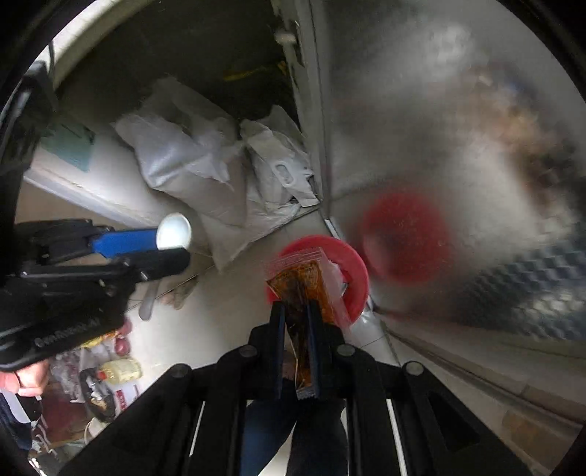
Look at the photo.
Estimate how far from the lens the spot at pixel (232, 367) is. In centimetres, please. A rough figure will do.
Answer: About 7 centimetres.
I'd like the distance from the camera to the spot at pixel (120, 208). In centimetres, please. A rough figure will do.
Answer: About 29 centimetres.
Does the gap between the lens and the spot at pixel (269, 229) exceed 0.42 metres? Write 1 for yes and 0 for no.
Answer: 1
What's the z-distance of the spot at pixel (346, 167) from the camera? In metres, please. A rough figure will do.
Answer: About 0.29 metres.
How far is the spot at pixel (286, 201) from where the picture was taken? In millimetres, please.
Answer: About 599 millimetres.
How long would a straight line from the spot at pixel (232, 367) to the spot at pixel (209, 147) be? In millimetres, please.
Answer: About 379 millimetres.
